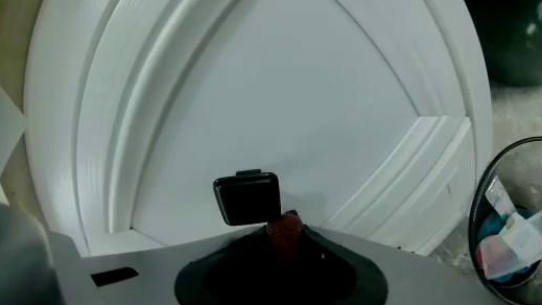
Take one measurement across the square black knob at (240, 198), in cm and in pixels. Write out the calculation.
True size ≈ 3.0 cm
Edges: (216, 201), (279, 194)
Apparent size = √((279 - 216)² + (201 - 194)²) = 63 px
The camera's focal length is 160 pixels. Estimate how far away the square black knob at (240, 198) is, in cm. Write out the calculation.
Depth = focal length · true size / apparent size = 160 · 3.0 / 63 = 7.6 cm
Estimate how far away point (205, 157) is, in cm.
7.7
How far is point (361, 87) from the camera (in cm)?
7.3
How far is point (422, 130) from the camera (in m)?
0.084
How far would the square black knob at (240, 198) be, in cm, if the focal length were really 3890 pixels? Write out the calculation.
Depth = focal length · true size / apparent size = 3890 · 3.0 / 63 = 185.2 cm
